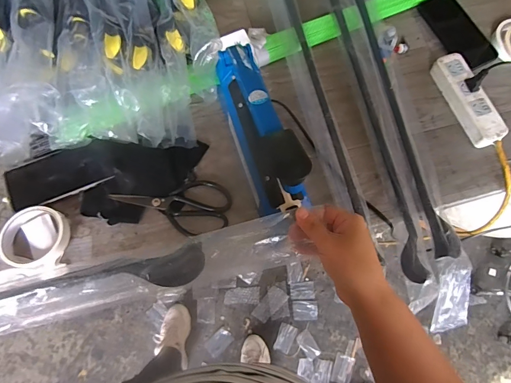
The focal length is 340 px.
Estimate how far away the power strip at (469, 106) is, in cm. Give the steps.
Edges: (441, 56), (494, 143)
True size: about 17.3 cm
Size in the image = sqrt((494 - 441)^2 + (143 - 56)^2) = 102 px
Distance from the camera = focal length * true size / size in the image = 340 * 17.3 / 102 = 57.7 cm
